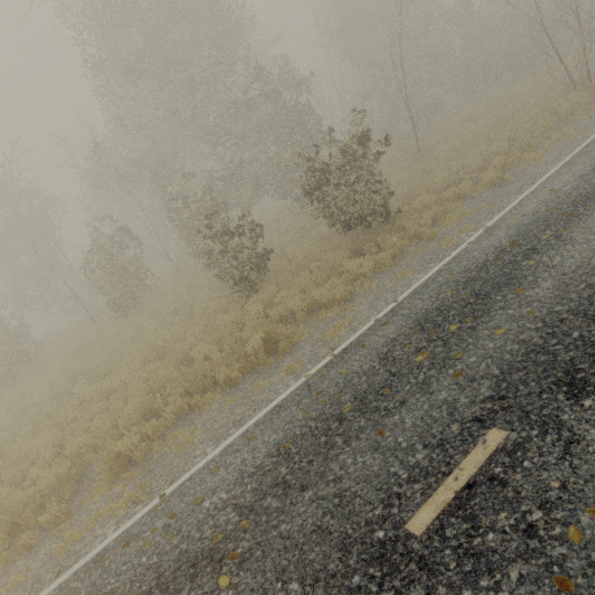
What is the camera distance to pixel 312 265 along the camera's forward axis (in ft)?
44.1

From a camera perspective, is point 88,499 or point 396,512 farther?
point 88,499

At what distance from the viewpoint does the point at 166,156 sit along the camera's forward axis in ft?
72.0

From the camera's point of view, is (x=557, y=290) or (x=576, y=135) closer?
(x=557, y=290)

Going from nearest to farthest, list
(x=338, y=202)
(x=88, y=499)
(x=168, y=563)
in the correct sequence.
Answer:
(x=168, y=563) < (x=88, y=499) < (x=338, y=202)

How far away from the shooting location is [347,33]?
1181 inches

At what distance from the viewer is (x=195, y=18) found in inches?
814

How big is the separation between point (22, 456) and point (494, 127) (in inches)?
877

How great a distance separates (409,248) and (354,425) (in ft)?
23.5

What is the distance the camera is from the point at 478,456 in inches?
171

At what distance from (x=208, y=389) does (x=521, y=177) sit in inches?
418

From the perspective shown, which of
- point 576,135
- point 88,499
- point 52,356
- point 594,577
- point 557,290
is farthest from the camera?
point 52,356

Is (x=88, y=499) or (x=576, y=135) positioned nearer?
(x=88, y=499)

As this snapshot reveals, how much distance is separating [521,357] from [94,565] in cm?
638

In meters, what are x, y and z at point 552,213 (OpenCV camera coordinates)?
(5.04, -1.61, 9.15)

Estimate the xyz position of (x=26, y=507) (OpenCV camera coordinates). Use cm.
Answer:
(-546, 423, 746)

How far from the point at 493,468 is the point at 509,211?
7890 mm

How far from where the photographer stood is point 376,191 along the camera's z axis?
1361 centimetres

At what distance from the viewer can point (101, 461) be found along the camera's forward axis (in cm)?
725

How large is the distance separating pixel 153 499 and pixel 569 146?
14604 millimetres

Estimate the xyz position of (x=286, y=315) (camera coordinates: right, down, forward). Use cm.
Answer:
(-33, 50, 1080)

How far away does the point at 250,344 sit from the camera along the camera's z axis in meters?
9.20

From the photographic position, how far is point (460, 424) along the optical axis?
4862 mm
